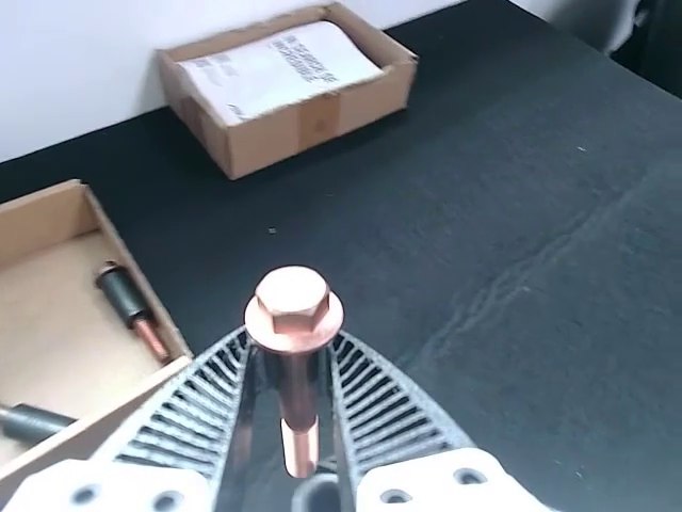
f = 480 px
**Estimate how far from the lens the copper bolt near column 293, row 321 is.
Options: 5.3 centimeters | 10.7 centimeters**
10.7 centimeters

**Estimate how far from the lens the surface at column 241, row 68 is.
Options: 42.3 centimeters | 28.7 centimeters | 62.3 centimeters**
42.3 centimeters

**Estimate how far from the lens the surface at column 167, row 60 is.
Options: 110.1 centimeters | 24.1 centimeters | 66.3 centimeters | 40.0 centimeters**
40.0 centimeters

